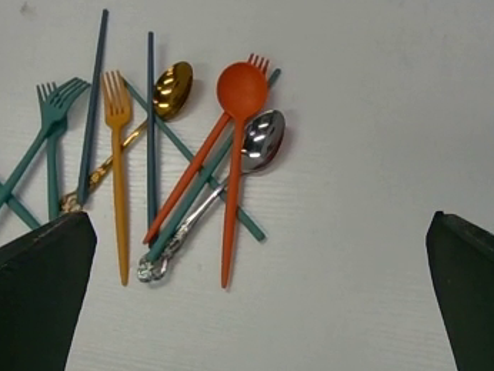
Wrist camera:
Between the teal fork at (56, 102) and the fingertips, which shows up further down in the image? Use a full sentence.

The fingertips are further down in the image.

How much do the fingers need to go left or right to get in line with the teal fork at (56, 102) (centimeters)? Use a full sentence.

The side offset from the fingertips to the teal fork at (56, 102) works out to 17.5 cm to the left.

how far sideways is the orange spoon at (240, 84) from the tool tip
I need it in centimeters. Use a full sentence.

Centering the tool tip on the orange spoon at (240, 84) calls for a sideways translation of 1.5 cm to the left.

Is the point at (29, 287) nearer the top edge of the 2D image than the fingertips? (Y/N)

N.

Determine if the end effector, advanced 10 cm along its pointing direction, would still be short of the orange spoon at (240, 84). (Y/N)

Y

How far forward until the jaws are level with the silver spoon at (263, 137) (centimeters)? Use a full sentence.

The fingertips would draw level with the silver spoon at (263, 137) after a forward move of 20.4 cm.

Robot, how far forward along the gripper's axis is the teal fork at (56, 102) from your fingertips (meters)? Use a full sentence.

For the fingertips to be even with the teal fork at (56, 102), the arm must advance 0.264 m.

